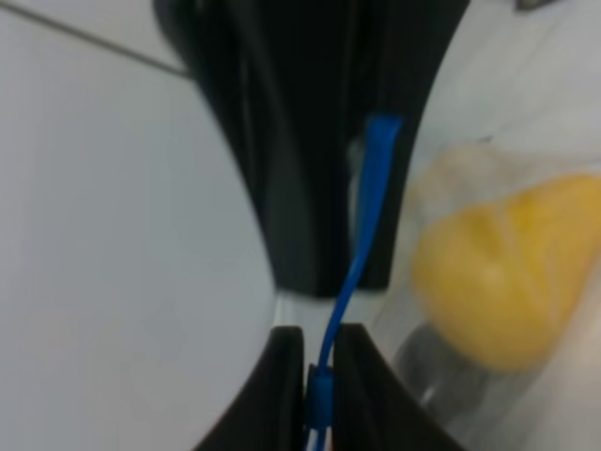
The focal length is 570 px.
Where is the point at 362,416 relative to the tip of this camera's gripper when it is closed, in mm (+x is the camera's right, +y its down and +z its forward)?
(5, -2, -38)

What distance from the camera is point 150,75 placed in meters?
0.517

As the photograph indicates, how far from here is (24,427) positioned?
391 millimetres

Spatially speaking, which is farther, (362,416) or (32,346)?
(32,346)

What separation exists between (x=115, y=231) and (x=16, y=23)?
204mm

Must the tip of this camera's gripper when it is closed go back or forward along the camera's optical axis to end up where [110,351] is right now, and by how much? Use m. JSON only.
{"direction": "forward", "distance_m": 0.302}

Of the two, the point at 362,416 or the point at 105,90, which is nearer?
the point at 362,416

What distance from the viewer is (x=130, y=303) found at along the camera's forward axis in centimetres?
44.3

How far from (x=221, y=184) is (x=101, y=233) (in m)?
0.111

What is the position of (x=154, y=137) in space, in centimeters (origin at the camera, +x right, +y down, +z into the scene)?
(-13.1, -7.9, 49.6)

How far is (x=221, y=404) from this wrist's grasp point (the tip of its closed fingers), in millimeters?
349

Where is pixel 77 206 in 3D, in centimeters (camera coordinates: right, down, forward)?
(-17.9, -1.8, 45.0)

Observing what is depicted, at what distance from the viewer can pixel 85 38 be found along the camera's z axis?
0.503 meters

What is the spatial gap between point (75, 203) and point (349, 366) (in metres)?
0.399

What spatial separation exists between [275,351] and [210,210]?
1.306 ft

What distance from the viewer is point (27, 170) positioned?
1.466ft

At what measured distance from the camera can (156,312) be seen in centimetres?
44.9

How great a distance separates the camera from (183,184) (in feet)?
1.615

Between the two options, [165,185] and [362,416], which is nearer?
[362,416]

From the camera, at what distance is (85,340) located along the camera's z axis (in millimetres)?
421

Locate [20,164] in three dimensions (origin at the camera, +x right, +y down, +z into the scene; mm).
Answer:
(-222, -50, 447)

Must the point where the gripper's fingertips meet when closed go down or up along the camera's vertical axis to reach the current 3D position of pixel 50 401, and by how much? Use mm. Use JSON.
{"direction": "down", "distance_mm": 90}

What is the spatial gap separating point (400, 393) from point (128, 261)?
39.2 centimetres

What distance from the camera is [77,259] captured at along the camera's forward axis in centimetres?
43.6

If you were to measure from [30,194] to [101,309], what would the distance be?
105 mm
